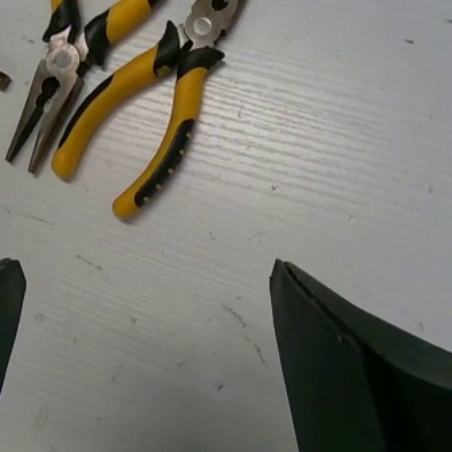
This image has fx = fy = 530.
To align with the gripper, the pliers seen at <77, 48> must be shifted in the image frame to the right.
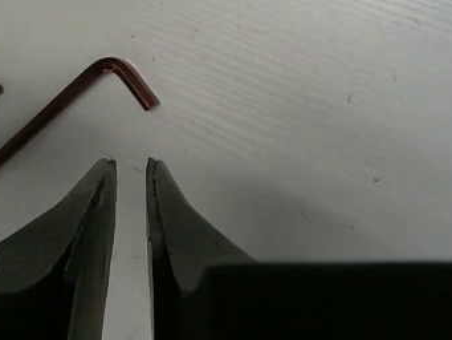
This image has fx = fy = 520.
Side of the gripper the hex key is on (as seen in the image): left
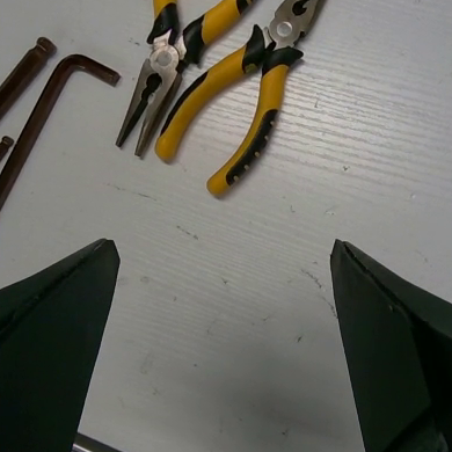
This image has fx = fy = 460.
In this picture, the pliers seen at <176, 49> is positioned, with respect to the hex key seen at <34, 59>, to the right.
